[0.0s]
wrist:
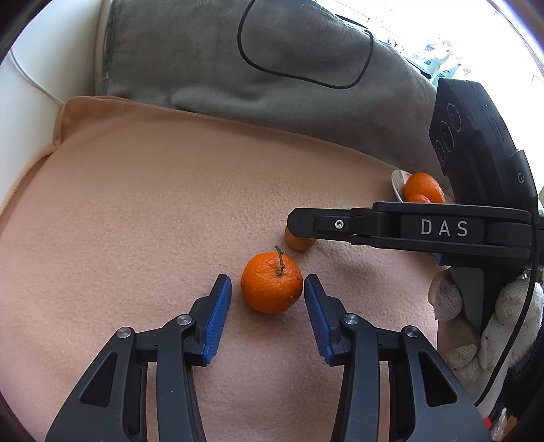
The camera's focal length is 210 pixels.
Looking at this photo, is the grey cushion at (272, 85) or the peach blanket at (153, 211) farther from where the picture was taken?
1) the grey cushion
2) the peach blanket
1
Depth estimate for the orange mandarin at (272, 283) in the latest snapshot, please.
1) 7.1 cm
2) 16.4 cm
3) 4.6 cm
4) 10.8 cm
4
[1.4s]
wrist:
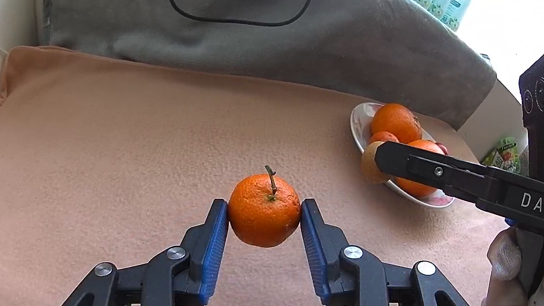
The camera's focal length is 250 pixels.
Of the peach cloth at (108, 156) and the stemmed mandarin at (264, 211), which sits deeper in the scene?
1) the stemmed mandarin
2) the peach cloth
2
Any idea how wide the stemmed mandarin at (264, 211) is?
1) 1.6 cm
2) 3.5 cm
2
